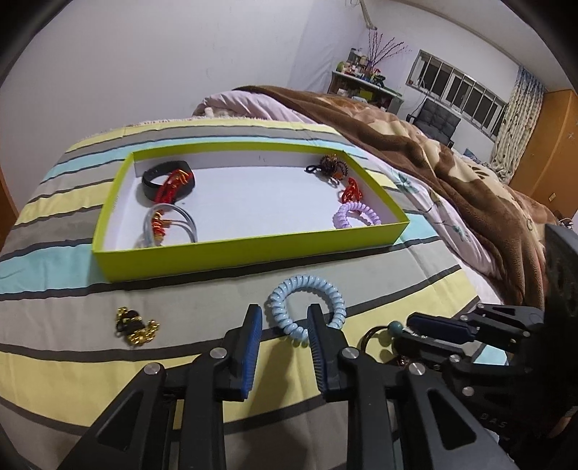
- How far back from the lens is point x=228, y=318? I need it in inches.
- 5.4 in
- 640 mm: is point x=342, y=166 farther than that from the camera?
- No
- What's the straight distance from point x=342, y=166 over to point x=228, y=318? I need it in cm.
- 23.6 cm
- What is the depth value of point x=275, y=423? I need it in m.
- 0.100 m
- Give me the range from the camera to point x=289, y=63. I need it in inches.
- 52.0 in
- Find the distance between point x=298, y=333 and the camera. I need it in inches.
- 5.3 in
